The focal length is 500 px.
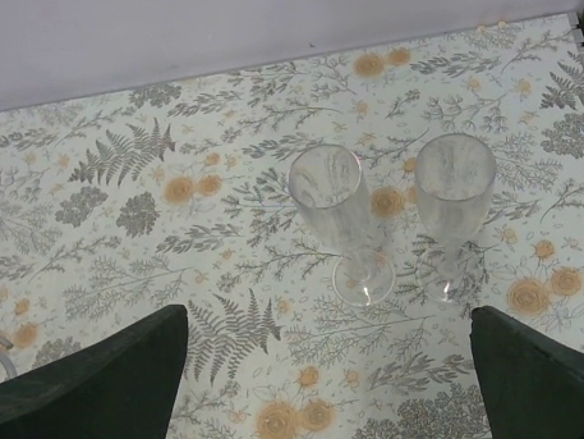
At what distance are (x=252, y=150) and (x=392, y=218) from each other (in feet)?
0.672

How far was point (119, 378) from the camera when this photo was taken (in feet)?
0.339

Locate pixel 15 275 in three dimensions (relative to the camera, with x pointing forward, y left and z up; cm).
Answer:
(65.6, 35.0, -7.3)

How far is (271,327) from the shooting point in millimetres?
535

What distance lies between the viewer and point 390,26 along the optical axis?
655 mm

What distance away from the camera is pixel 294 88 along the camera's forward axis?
672 millimetres

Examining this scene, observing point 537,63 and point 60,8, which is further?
point 60,8

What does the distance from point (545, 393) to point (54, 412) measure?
0.087 m

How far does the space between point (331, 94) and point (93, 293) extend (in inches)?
15.12

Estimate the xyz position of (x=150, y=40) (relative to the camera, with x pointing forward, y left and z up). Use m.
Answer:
(0.686, 0.185, 0.234)

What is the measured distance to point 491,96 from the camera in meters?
0.589

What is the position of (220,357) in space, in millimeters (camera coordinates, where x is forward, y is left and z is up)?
(535, 76, -148)

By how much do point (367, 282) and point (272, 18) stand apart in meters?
0.358

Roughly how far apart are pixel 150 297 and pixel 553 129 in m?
0.501

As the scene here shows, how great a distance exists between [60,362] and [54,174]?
683 mm

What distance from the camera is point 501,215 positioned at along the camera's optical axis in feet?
1.710

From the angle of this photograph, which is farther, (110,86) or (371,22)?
(110,86)

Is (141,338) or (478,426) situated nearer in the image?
(141,338)

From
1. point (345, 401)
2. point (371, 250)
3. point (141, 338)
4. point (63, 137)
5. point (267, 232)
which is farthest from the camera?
point (63, 137)

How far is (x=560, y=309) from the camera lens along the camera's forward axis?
0.464m

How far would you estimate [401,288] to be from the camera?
51.6 cm

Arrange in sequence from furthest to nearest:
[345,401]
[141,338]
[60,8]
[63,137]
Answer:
[63,137], [60,8], [345,401], [141,338]

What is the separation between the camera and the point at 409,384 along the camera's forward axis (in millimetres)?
471
